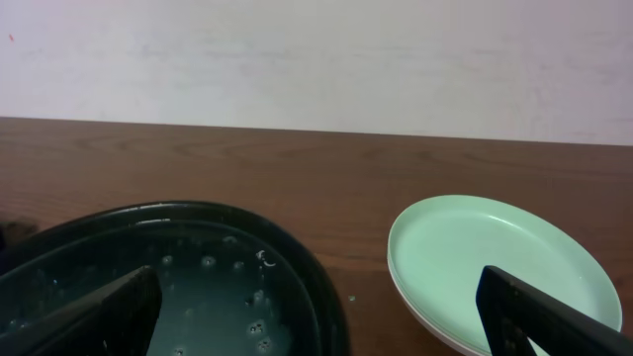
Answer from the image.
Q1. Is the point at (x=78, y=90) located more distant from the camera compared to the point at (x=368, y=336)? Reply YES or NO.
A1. YES.

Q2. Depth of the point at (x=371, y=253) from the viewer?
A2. About 33.9 centimetres.

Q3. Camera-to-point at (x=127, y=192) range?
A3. About 44.6 centimetres.

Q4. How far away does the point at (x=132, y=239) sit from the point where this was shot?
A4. About 35.0 centimetres.

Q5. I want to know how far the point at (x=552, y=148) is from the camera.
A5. About 55.2 centimetres.

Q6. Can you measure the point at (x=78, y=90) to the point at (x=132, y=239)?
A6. About 47.7 centimetres.

